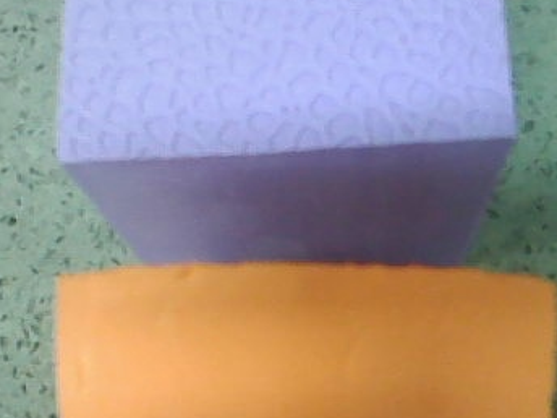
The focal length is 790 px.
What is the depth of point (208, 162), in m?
0.105
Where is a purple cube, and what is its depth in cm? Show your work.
Pixel: (285, 80)
Edges: (62, 87), (510, 87)
Size in pixels = 510 - 62 = 448 px
True size ~ 5.9 cm
Depth = focal length * true size / size in pixels = 790 * 5.9 / 448 = 10.4 cm
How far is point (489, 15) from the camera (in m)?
0.105
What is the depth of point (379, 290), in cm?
8.5
